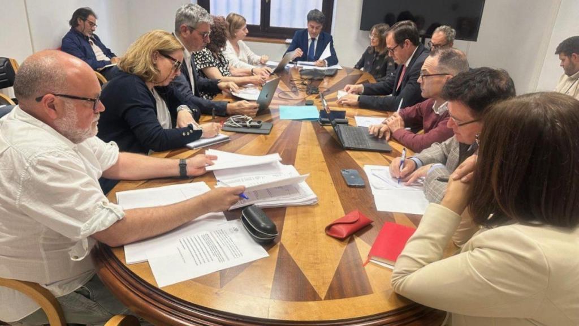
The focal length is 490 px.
### how long is the thing, the black laptop at <355, 135>
Answer in meters.
Roughly 0.35 meters

### Any idea how far the black laptop at <355, 135> is from the printed document on table at <203, 253> in meters?
Roughly 1.01 meters

### I'd like to know which is nearer the camera: the black laptop at <355, 135> or the red notebook at <389, 244>.
The red notebook

